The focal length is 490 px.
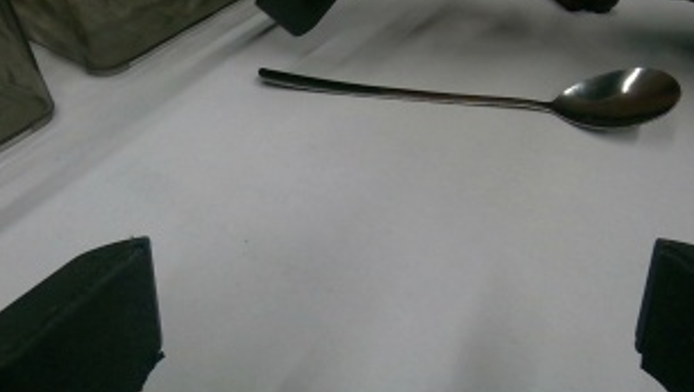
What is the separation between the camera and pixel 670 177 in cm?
20.3

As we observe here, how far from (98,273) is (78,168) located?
0.123m

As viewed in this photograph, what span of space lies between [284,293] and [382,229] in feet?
0.137

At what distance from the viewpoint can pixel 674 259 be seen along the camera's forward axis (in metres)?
0.075

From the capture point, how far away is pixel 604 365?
14.2 centimetres

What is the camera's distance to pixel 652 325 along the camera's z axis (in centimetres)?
7.8

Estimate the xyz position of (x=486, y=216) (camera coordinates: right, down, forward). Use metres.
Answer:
(0.051, 0.008, 0.179)

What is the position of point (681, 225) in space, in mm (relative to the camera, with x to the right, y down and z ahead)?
(128, 11, 185)

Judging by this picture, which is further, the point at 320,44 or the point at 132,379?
the point at 320,44

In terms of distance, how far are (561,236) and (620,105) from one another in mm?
78

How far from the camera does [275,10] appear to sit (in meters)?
0.208

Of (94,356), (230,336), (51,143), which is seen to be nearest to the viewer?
(94,356)

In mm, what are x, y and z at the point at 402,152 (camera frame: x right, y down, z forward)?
(22, -17, 199)

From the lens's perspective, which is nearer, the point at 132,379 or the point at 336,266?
the point at 132,379

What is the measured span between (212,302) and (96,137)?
0.291 ft

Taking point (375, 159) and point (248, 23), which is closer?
point (375, 159)

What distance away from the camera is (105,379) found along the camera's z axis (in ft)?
0.235

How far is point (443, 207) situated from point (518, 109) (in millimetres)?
76

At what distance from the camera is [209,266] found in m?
0.154

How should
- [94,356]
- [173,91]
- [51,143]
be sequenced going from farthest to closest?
[173,91], [51,143], [94,356]

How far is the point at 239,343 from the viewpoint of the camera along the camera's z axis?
0.138 m

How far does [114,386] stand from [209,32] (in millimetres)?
206

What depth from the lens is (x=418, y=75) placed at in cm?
23.8
